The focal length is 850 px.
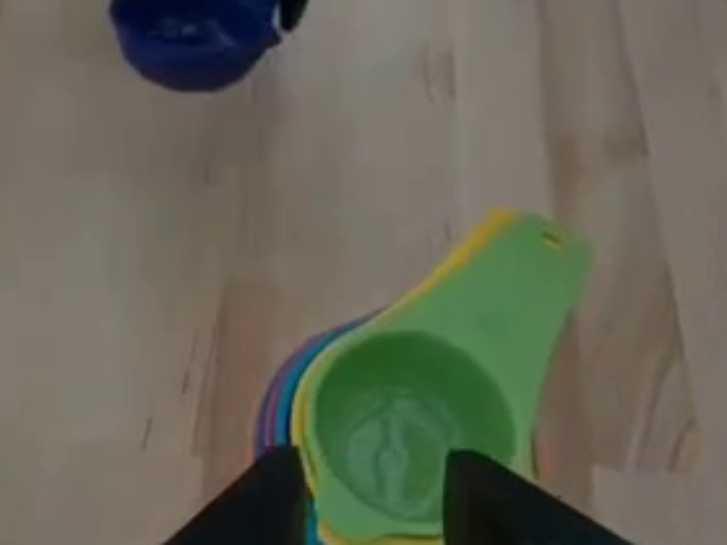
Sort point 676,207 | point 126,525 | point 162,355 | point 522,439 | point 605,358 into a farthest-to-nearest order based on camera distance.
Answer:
point 676,207, point 605,358, point 162,355, point 126,525, point 522,439

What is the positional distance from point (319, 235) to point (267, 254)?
0.024 m

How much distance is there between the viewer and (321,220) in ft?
1.173

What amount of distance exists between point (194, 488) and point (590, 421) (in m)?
0.155

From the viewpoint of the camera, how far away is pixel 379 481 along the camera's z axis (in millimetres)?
233

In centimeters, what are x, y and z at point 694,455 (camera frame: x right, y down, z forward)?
(12.9, 7.2, 33.2)

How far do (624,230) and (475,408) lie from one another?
176mm

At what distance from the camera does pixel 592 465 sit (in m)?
0.319

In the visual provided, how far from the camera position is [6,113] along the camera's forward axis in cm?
35.5

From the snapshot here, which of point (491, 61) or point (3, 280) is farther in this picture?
point (491, 61)

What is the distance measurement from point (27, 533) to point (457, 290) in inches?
6.20

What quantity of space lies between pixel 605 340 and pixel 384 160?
12.4 cm

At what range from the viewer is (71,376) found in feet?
0.962

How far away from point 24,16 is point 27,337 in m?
0.171

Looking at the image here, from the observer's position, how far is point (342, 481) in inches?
8.79

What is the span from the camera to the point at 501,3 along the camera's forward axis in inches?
18.37

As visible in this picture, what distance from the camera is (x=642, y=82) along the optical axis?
453 millimetres

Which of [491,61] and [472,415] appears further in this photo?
[491,61]

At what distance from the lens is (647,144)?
1.400 feet

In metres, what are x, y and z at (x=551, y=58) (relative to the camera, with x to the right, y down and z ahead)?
(0.095, -0.108, 0.449)

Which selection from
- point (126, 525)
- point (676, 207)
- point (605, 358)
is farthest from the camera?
point (676, 207)

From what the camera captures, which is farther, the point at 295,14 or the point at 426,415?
the point at 295,14

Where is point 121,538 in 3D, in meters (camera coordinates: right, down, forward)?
(-0.079, 0.087, 0.264)
